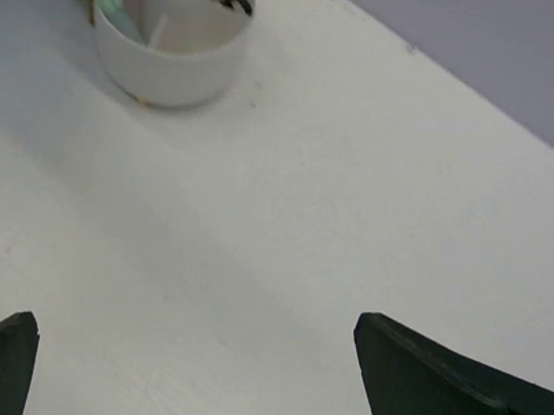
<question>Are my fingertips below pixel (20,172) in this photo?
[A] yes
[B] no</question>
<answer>A</answer>
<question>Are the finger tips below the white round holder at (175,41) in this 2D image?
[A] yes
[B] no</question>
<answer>A</answer>
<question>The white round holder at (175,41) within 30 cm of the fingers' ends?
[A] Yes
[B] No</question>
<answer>B</answer>
